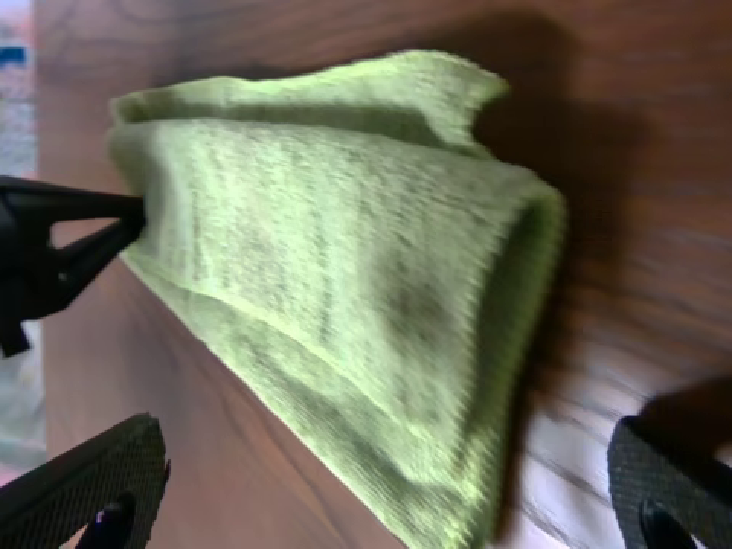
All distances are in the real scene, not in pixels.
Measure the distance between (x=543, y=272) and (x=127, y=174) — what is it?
0.272 meters

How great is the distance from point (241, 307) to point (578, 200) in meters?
0.132

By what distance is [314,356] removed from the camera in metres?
0.162

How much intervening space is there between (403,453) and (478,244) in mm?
64

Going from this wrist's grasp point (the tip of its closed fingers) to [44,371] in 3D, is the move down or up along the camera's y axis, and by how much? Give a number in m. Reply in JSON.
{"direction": "down", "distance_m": 0.121}

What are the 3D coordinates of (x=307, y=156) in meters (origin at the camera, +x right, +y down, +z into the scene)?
(-0.016, -0.033, 0.141)

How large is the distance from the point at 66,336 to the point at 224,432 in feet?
1.576

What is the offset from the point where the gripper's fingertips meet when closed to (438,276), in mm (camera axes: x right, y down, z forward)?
(12, -34, 11)

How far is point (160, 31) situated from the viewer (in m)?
0.284

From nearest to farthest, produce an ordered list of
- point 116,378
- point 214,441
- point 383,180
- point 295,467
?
1. point 383,180
2. point 295,467
3. point 214,441
4. point 116,378

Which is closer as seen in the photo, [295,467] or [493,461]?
[493,461]

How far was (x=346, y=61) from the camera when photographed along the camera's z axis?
5.96 inches

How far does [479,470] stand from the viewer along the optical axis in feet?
0.365

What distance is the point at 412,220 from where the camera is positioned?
11.0 cm

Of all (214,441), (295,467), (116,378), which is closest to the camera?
(295,467)

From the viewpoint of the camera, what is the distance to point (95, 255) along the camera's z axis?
290mm

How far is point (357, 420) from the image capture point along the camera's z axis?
145 mm

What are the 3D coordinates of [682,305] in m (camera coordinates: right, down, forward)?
(0.054, 0.005, 0.082)

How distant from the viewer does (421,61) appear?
0.121 metres

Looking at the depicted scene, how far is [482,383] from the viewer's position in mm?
105

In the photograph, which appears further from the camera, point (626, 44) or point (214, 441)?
point (214, 441)

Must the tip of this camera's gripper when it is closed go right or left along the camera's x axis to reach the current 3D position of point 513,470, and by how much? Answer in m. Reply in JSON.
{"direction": "right", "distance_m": 0.030}

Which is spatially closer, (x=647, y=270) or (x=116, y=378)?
(x=647, y=270)

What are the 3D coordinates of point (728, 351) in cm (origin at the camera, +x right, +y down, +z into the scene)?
(5.9, 1.2, 7.7)

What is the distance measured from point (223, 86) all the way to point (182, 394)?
0.171 meters

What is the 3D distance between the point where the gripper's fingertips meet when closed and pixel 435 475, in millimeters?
34

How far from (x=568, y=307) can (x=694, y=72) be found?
4.7 cm
